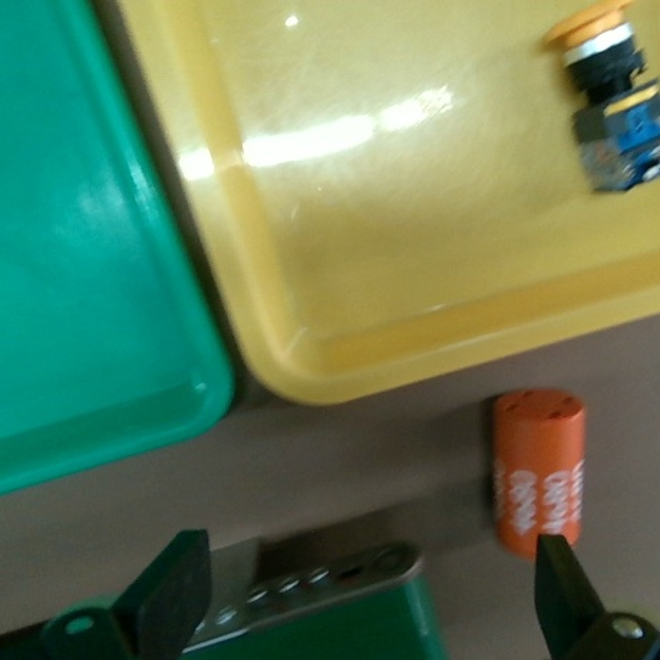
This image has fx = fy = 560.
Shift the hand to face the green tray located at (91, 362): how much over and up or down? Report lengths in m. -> left by 0.146 m and up by 0.040 m
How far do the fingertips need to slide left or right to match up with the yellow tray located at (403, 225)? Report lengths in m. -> right by 0.006 m
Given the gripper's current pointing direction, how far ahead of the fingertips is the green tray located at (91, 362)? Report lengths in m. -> around 0.111 m
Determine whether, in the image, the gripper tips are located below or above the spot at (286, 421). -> below
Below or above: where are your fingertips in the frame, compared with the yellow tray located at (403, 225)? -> below
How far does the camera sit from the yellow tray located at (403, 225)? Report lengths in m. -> around 0.272 m
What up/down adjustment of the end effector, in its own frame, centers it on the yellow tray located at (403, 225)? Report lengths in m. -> up by 0.106 m
